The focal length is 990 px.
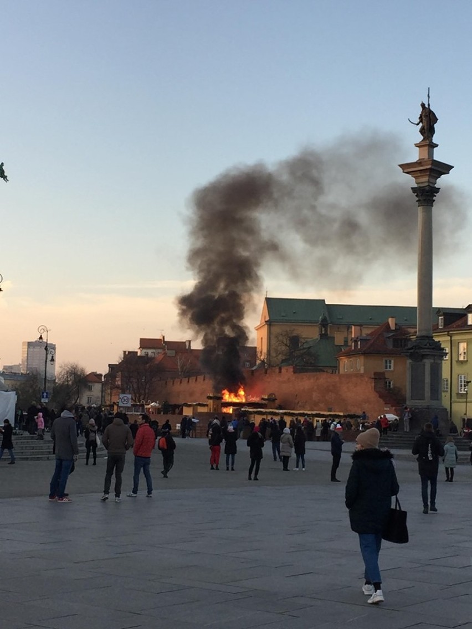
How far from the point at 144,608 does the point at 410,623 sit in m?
2.23

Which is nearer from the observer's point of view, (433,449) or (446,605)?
(446,605)

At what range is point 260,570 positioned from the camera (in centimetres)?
1072

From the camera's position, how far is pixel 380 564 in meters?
11.6

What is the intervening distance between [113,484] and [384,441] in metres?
27.7

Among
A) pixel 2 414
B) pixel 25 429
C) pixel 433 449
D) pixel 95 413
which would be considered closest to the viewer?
pixel 433 449

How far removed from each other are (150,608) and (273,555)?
3.65 metres

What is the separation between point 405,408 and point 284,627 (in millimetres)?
44982

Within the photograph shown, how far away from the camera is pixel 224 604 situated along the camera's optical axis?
28.7 ft

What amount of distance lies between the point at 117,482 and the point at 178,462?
17.7 metres

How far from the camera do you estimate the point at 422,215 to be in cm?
5066

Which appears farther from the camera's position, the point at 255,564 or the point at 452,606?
the point at 255,564

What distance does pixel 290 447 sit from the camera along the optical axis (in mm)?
32594

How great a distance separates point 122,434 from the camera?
18703 mm

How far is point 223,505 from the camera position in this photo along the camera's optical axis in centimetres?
1875

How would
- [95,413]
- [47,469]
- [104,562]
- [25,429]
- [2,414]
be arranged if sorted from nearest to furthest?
[104,562] < [47,469] < [2,414] < [25,429] < [95,413]

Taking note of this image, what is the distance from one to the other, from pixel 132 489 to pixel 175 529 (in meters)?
7.76

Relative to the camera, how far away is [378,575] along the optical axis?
29.4 feet

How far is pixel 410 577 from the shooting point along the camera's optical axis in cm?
1052

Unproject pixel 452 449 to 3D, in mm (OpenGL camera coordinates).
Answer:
(6092, -3814, -27984)

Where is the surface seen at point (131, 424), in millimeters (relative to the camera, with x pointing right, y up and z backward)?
(-3978, -4188, -37656)

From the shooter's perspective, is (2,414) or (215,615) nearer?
(215,615)

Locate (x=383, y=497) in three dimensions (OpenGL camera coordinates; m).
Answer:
(1.35, -1.68, -9.11)
